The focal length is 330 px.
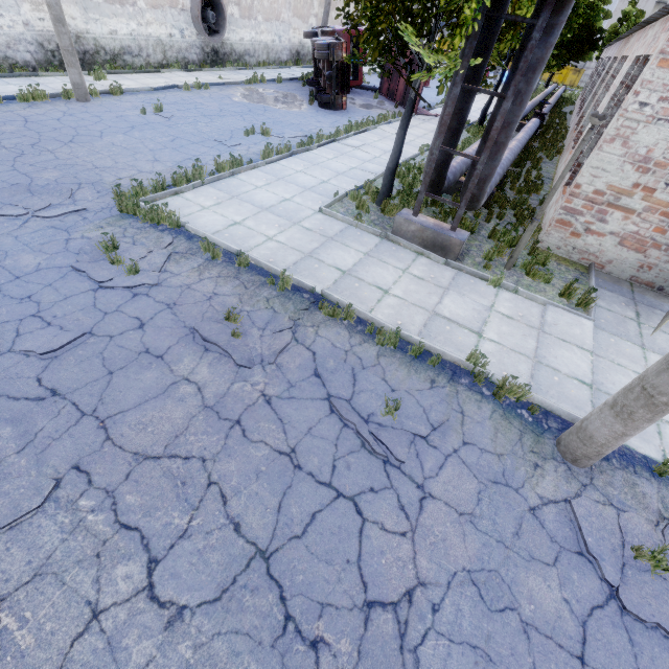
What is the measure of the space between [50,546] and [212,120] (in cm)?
1492

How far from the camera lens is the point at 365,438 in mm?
4398

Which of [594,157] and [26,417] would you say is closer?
[26,417]

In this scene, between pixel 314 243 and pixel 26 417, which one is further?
pixel 314 243

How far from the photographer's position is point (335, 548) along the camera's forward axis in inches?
138

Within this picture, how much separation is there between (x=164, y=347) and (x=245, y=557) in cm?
313

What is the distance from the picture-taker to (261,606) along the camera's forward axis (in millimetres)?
3092

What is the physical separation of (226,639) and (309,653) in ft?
2.42

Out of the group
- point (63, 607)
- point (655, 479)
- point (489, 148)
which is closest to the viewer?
point (63, 607)

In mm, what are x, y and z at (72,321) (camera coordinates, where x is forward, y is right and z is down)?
(5129, -4015, -200)

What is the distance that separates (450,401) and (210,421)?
3.46 metres

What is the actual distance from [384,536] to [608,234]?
941cm

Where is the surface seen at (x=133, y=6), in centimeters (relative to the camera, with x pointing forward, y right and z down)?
(1639, -986, -1606)

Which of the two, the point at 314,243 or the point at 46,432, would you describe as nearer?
the point at 46,432

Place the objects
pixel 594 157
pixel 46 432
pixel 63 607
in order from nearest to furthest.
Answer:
pixel 63 607, pixel 46 432, pixel 594 157

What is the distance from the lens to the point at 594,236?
8.73 m

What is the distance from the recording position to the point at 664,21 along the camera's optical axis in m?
7.88

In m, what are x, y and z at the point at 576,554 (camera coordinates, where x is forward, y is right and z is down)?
(3.83, 2.77, 2.52)

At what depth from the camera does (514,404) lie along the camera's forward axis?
5285mm

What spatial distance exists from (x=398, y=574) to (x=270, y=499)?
155 cm

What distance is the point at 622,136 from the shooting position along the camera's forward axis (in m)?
7.47

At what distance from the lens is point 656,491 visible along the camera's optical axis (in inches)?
176

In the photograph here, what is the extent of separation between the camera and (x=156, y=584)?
3.09m
